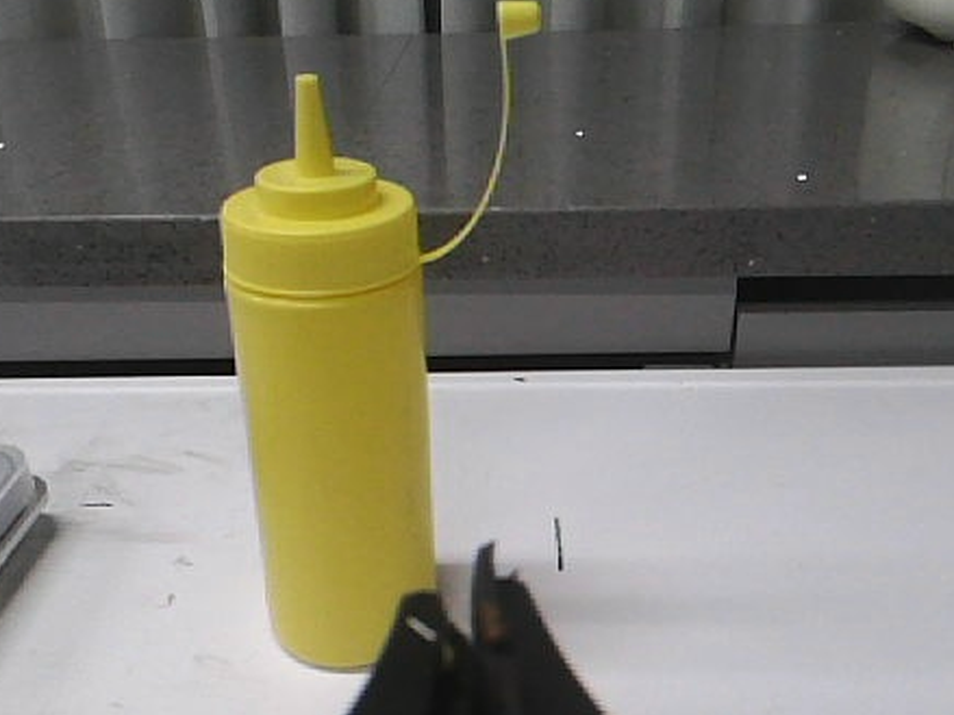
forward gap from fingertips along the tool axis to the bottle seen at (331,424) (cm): 21.0
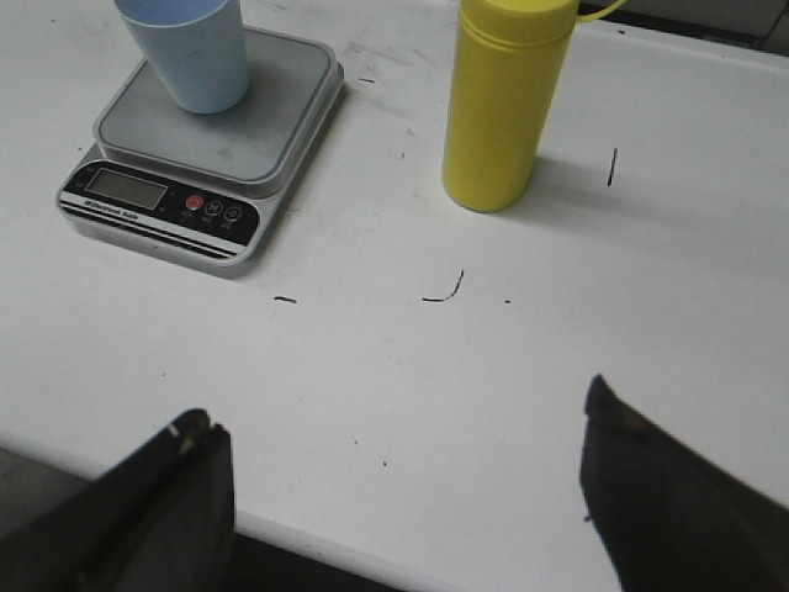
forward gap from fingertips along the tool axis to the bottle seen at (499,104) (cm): 25.7
